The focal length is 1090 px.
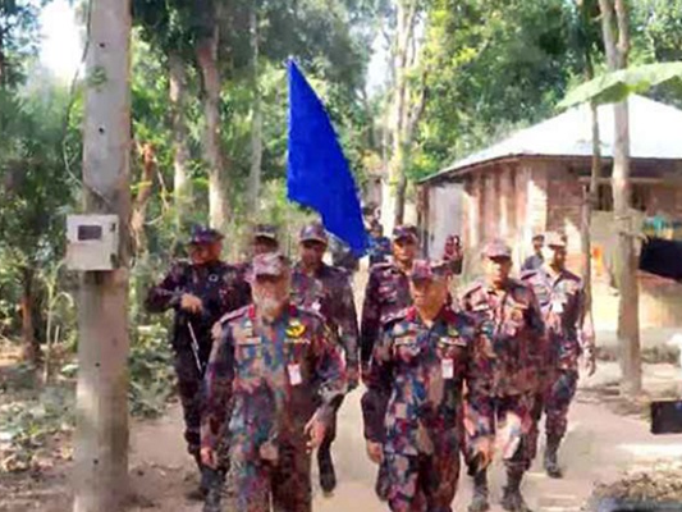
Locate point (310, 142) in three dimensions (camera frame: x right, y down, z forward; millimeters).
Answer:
(-252, -927, 8912)

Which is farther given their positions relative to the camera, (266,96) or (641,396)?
(266,96)

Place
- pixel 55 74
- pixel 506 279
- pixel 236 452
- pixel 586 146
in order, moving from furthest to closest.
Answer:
pixel 586 146, pixel 55 74, pixel 506 279, pixel 236 452

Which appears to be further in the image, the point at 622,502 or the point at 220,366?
the point at 220,366

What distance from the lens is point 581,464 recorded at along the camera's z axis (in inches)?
338

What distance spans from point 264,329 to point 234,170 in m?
18.9

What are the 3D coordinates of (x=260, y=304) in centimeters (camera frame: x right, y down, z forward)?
(-40, 24, 543)

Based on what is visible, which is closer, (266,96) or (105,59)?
(105,59)

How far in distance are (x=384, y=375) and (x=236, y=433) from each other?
2.63 feet

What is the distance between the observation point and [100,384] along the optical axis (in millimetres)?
6209

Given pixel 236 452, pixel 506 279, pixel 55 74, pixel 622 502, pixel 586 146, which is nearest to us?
pixel 622 502

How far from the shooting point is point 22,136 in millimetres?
8025

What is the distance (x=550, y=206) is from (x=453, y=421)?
1253cm

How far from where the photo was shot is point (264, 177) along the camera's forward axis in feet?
90.6

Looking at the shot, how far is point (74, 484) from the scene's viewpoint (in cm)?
631

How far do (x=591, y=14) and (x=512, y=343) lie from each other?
28.0 ft

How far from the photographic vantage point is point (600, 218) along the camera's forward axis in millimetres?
15126

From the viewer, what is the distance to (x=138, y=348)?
38.5 ft

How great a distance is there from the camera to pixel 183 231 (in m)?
14.8

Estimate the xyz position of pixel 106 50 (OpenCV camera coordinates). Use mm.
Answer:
(-1312, -1150, 6085)

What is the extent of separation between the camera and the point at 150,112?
18.2 metres

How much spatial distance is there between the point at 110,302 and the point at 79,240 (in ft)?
1.45

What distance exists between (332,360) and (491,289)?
1.89 m
